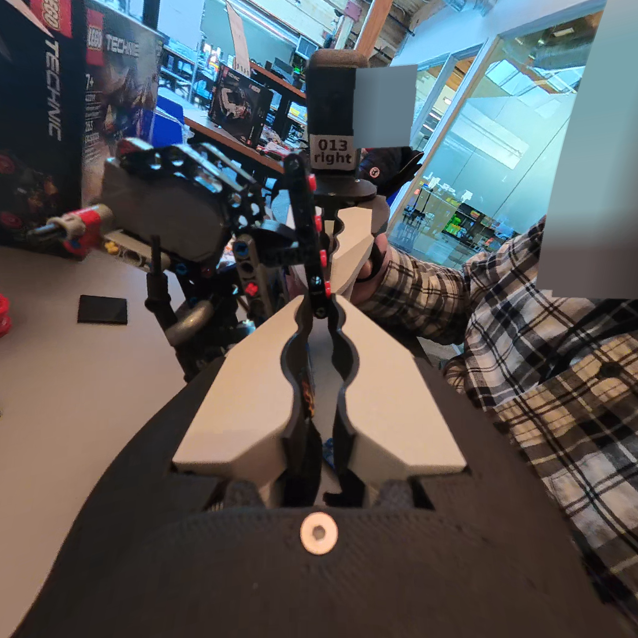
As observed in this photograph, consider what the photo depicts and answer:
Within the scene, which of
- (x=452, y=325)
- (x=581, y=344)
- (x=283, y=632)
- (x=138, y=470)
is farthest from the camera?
(x=452, y=325)

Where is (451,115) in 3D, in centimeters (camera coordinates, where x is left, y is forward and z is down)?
(-160.4, 361.9, -243.8)

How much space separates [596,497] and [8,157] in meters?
0.482

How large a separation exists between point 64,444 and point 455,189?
13.120 ft

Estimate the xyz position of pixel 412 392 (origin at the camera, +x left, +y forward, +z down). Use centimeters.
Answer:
(-2.6, 8.0, 2.0)

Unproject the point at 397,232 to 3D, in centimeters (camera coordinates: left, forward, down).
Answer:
(-120.4, 449.9, -130.2)

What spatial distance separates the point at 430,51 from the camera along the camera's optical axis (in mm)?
4867

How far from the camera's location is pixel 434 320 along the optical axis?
1.327ft

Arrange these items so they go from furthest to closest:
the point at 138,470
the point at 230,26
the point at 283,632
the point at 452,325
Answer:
1. the point at 230,26
2. the point at 452,325
3. the point at 138,470
4. the point at 283,632

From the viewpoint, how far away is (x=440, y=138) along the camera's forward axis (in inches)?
147.92

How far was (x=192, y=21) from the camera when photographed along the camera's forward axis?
4309 millimetres

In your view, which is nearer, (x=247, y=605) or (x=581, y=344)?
(x=247, y=605)

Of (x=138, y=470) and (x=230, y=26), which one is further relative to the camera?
(x=230, y=26)

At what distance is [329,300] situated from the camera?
13.6 centimetres

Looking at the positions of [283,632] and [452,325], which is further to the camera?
[452,325]

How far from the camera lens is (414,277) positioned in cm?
36.8

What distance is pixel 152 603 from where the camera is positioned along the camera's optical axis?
0.041m

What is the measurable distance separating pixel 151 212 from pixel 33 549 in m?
0.155

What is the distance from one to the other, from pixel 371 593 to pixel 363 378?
0.050m

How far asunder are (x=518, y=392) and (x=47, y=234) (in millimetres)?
340

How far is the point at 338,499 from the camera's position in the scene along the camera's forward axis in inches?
8.00

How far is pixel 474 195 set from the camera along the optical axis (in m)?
3.093

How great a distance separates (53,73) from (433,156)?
464.3 centimetres
